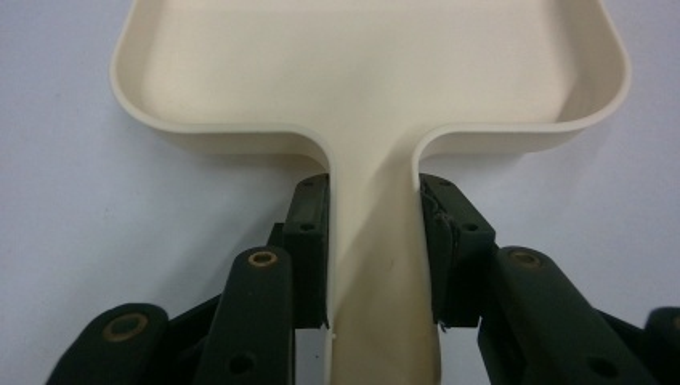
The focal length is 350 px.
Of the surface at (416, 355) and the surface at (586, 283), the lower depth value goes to the surface at (416, 355).
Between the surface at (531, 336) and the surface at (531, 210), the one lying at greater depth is the surface at (531, 210).
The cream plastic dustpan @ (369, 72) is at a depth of 130 mm.
